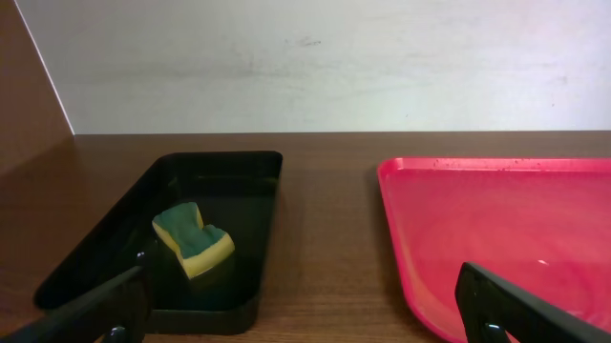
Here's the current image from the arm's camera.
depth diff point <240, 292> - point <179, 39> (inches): -10.1
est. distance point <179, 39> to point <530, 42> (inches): 24.1
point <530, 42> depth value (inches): 20.6
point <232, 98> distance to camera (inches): 23.9
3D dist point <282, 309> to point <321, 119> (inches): 16.1
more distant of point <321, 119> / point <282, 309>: point <321, 119>
